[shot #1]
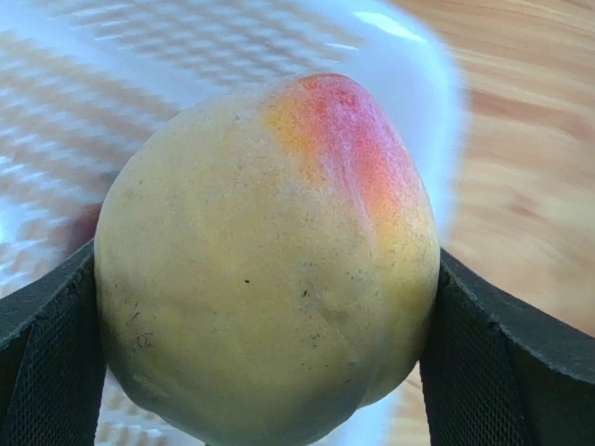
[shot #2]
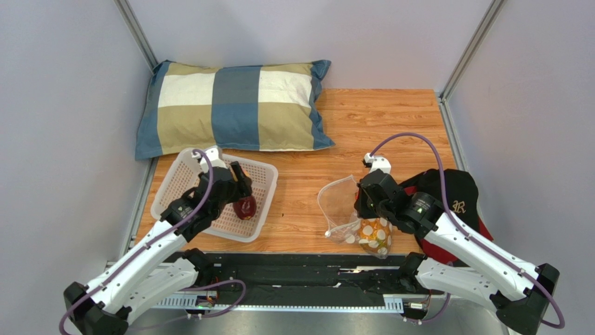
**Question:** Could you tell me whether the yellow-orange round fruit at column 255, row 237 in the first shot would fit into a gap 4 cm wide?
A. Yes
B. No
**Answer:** B.

